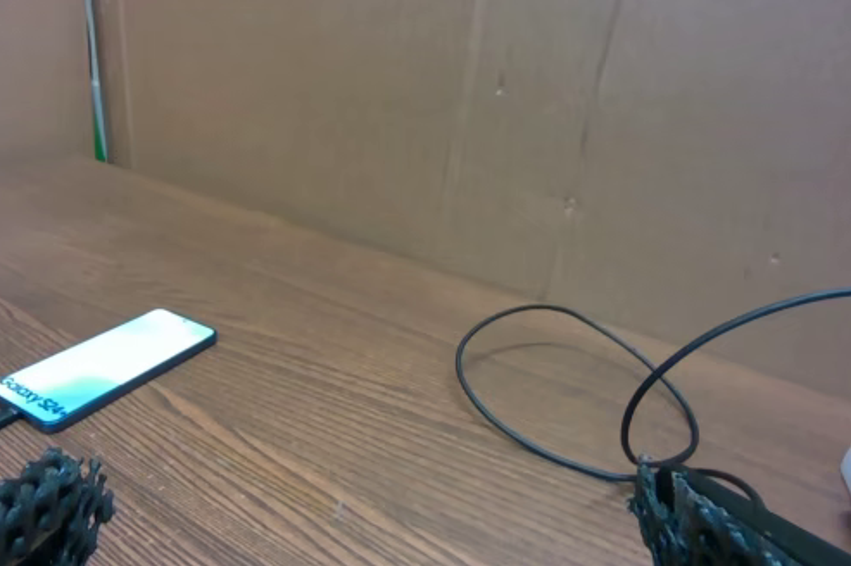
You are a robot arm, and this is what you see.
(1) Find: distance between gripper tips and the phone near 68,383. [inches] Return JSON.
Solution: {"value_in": 15.0}
